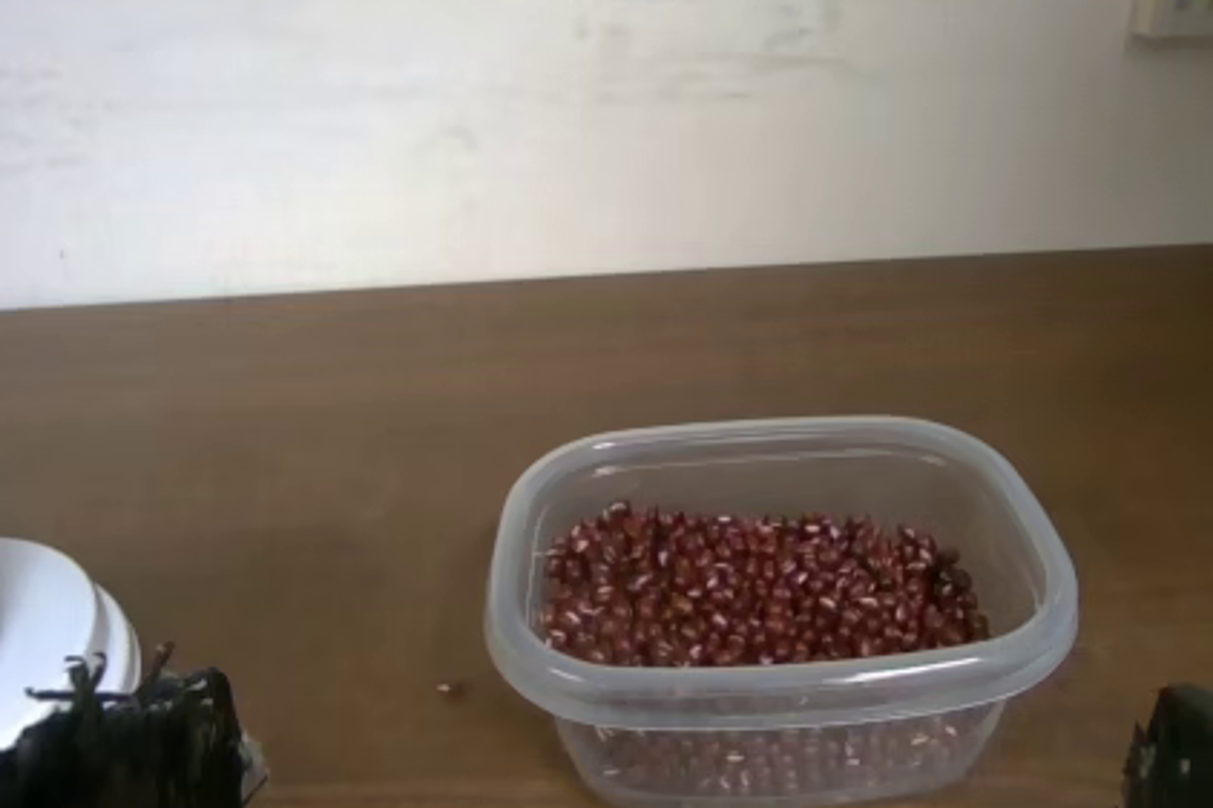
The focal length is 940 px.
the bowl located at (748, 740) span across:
153mm
